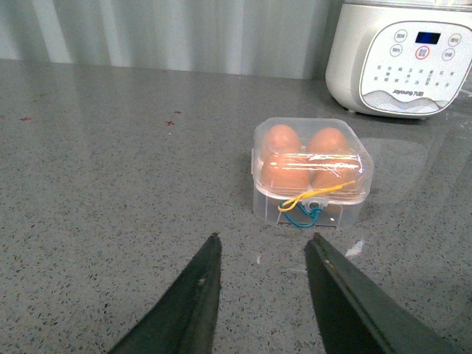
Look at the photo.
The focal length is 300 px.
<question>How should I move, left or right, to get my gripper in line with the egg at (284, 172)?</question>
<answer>right</answer>
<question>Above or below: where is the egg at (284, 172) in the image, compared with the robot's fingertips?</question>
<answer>above</answer>
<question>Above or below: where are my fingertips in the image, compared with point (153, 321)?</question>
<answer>above</answer>
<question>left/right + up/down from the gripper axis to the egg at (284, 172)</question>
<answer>right by 31 millimetres, then down by 42 millimetres</answer>
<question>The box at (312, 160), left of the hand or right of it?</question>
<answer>right</answer>
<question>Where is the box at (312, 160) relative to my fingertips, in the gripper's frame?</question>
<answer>right by 53 millimetres, then down by 34 millimetres, then forward by 135 millimetres</answer>
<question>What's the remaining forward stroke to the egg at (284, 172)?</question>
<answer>129 millimetres</answer>
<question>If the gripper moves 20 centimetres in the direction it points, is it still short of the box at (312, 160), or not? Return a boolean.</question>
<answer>false</answer>
